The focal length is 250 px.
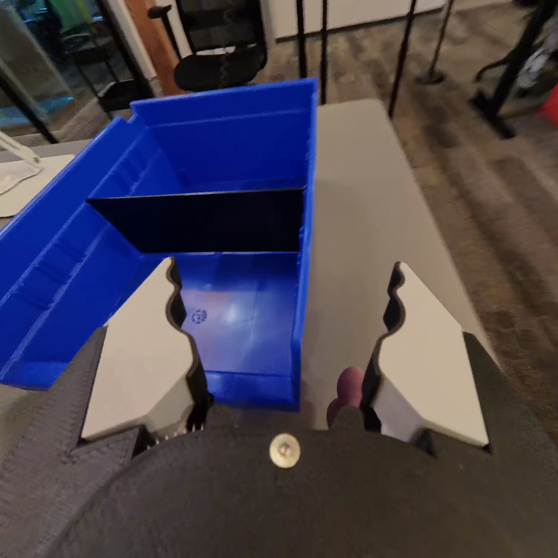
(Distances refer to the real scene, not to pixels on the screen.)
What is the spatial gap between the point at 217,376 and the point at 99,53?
7.648ft

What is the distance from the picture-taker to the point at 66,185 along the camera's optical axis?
214 millimetres

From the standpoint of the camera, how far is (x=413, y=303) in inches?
3.68

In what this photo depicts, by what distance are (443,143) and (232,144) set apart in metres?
1.912

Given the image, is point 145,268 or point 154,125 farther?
point 154,125

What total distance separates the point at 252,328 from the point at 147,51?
2.858 meters

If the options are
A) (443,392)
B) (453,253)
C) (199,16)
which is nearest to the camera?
(443,392)

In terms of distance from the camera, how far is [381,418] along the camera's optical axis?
0.070 meters

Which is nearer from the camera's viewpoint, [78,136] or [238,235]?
[238,235]

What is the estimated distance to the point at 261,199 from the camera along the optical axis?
8.10 inches

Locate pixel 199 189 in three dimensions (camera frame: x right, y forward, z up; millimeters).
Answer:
(-111, 354, 126)

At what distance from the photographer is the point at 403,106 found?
1.999 metres

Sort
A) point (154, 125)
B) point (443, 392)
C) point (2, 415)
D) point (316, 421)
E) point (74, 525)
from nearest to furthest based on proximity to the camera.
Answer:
point (74, 525), point (443, 392), point (316, 421), point (2, 415), point (154, 125)

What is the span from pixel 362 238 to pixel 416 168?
5.362ft

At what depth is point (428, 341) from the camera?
7.8 centimetres

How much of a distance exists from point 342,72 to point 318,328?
128.85 inches

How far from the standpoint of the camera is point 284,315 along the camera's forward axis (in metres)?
0.220

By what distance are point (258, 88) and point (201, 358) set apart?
0.903ft

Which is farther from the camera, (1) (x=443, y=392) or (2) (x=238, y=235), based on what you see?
(2) (x=238, y=235)

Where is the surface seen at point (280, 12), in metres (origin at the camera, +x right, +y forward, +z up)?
(0.029, 3.190, 3.408)

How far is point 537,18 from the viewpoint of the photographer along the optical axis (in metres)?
1.308

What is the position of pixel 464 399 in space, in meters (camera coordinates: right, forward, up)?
(0.047, 0.062, -0.030)

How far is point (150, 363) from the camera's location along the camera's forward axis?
0.072 m
